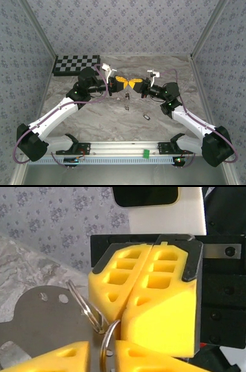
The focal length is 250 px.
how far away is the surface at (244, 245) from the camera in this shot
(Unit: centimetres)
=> 15.7 cm
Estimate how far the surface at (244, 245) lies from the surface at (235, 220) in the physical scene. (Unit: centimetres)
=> 6.5 cm
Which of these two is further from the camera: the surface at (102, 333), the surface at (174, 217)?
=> The surface at (174, 217)
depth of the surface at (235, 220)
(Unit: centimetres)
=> 21.2 cm
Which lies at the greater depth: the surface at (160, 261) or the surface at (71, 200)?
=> The surface at (71, 200)
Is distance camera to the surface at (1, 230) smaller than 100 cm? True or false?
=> True
